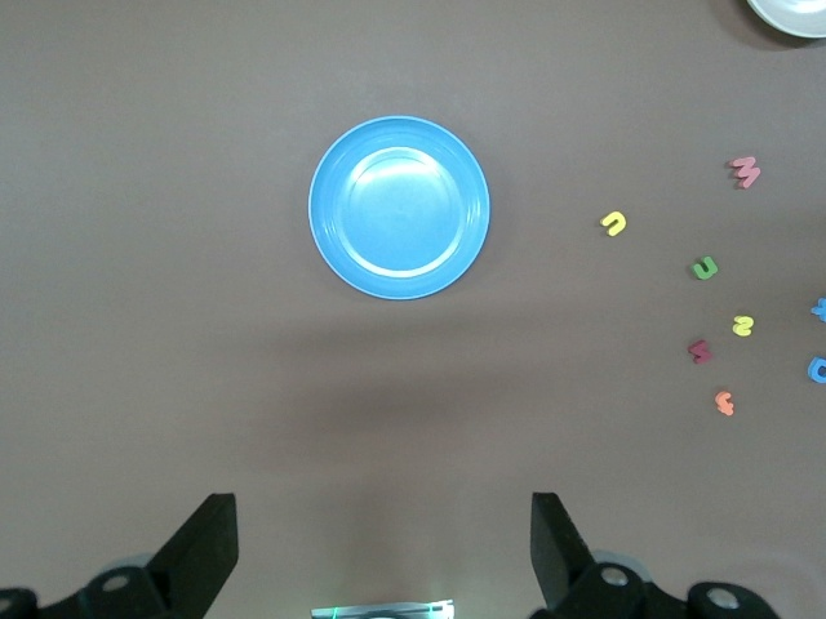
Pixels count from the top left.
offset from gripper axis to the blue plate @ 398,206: left 1.2 centimetres; up 14.9 centimetres
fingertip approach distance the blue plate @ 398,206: 41.5 centimetres
